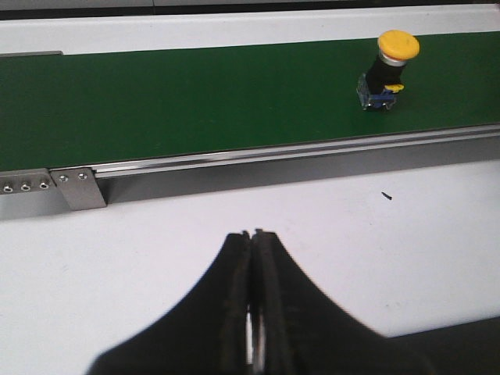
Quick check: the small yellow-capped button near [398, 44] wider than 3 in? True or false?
false
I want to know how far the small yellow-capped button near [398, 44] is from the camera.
The small yellow-capped button near [398, 44] sits about 13.8 in away.
